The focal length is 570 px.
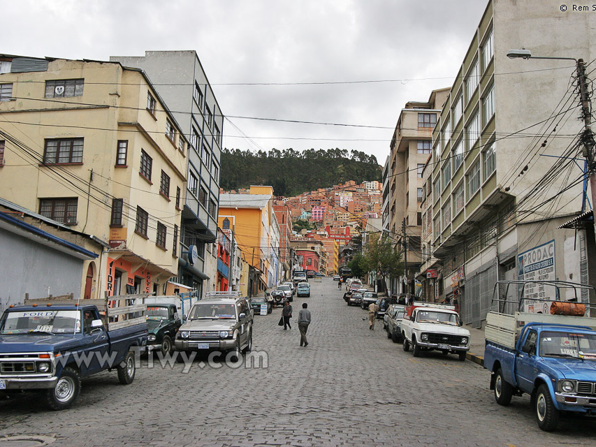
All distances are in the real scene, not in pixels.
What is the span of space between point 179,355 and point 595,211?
42.9 feet

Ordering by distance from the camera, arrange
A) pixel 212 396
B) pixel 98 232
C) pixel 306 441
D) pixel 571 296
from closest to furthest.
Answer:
pixel 306 441 → pixel 212 396 → pixel 571 296 → pixel 98 232

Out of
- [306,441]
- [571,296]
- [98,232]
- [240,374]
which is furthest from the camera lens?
[98,232]

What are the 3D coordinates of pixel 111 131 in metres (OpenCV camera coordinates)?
(-8.74, -4.31, 26.77)

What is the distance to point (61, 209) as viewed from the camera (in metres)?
26.6

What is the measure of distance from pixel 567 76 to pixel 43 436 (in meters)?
27.3

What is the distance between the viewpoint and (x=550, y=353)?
1006cm

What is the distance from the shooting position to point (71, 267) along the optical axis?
22.5 metres

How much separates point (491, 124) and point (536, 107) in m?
2.32

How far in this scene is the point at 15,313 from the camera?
36.8 feet

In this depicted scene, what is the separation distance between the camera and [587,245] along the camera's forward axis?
734 inches

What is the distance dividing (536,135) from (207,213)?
24.7 m

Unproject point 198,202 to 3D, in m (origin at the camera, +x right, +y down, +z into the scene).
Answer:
(-7.03, -1.50, 40.08)

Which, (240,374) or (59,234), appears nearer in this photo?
(240,374)

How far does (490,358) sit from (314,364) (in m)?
5.66

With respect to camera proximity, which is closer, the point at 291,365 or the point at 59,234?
the point at 291,365

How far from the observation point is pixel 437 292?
1970 inches

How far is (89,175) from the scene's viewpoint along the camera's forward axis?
26.5m

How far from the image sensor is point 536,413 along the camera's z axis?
9450mm

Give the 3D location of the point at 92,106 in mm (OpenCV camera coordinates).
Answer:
(-9702, -5530, 27011)

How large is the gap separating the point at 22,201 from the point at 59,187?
194cm

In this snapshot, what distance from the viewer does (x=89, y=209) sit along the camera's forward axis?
2619cm

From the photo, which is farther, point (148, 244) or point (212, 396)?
point (148, 244)
